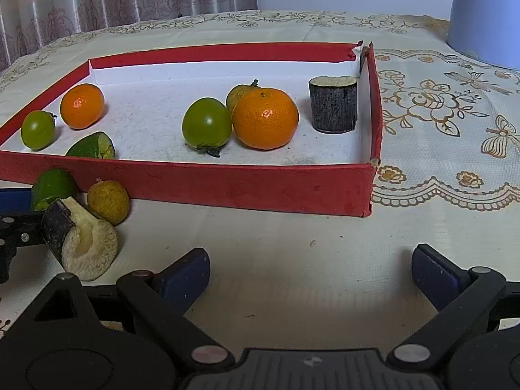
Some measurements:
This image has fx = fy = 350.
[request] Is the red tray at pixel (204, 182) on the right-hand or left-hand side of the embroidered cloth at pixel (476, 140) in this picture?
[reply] left
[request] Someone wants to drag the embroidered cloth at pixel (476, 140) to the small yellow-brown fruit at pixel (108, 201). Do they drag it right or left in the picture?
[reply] left
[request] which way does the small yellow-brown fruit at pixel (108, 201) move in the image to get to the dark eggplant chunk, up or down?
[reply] up
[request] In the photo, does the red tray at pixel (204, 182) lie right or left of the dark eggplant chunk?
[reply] left
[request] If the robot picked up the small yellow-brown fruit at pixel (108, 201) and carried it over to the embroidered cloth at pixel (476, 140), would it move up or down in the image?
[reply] up
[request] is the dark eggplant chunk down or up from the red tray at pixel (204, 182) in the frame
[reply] up
